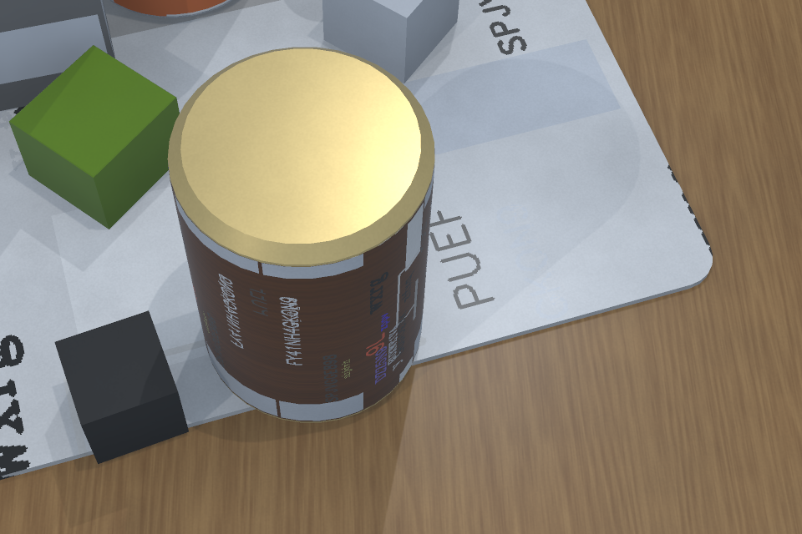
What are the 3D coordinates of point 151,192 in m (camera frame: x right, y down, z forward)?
(-0.091, -0.027, 0.495)

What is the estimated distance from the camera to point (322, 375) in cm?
41.6

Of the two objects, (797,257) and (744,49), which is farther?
(744,49)

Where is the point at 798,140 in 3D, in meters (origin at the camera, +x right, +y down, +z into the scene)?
(0.151, -0.048, 0.517)

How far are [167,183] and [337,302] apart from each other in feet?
0.47

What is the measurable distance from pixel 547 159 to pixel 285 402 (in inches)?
5.66

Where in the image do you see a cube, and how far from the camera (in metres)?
[122, 386], 0.421 metres

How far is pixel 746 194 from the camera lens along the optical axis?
0.50 m

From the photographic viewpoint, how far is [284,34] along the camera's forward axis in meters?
0.53

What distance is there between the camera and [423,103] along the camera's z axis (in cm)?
51.8

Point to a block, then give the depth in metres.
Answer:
(98,135), 0.466 metres

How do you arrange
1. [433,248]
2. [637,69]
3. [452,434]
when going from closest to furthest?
[452,434]
[433,248]
[637,69]

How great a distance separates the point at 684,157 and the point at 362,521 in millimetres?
188

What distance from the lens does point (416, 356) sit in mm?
463

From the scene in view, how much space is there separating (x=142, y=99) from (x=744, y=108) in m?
0.23

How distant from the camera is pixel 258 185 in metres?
0.36

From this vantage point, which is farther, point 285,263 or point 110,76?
point 110,76

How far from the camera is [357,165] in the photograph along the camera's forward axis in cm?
37.0

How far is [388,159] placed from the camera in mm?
371
